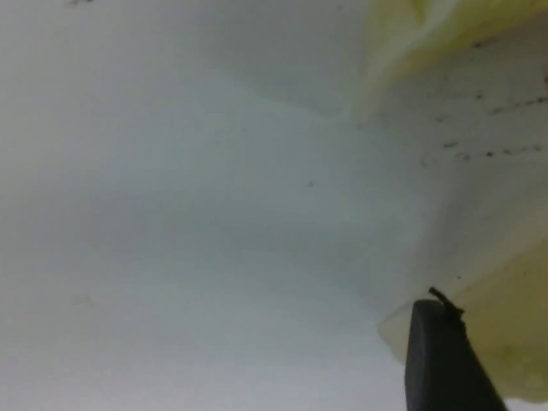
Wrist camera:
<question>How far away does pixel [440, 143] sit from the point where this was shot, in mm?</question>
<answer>122 mm</answer>
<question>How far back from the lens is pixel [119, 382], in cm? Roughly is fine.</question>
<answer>14 cm</answer>
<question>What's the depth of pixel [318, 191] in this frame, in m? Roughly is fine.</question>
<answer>0.13 m</answer>
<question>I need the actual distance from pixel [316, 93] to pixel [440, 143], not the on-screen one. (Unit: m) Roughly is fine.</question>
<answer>0.03 m</answer>
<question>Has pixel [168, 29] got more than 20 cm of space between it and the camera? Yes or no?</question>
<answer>no</answer>
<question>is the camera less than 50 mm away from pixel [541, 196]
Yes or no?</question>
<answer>no</answer>
